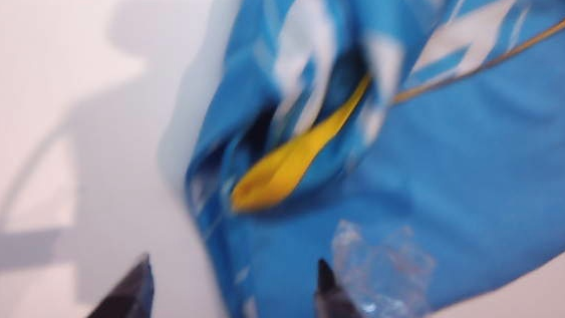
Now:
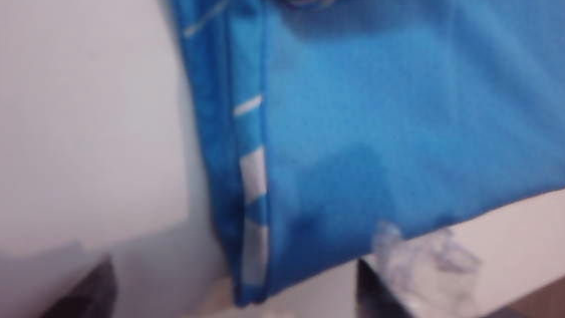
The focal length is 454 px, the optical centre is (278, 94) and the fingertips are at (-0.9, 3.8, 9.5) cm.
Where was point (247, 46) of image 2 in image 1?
[235, 243]
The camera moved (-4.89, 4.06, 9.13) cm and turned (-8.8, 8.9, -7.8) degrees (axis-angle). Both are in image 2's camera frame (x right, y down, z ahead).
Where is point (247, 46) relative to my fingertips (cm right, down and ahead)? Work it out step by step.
Match in image 1: (235, 243)
Lens distortion: small
Corrected for the turn = (235, 243) rotated by (8.8, -8.9, 7.8) degrees = (150, 160)
Disparity in y = 160 - 46 = 114 px
Pixels from centre = 160 - 94 = 66 px
Depth = (focal length * move down - pixels from centre * move ahead) / disparity = (454 * 4.06 - 66 * 9.13) / 114 = (1843.24 - 602.58) / 114 = 1240.66 / 114 = 10.9 cm
Right of the camera = (x - centre x) * depth / focal length = (247 - 278) * 10.9 / 454 = -0.7 cm
Down from the camera = (y - centre y) * depth / focal length = (46 - 94) * 10.9 / 454 = -1.2 cm
From the fingertips = (right, down, depth) - fingertips = (-0.7, -1.2, 10.9) - (-0.9, 3.8, 9.5) = (0.2, -5.0, 1.4) cm
Would the fingertips close on that exact spot? no
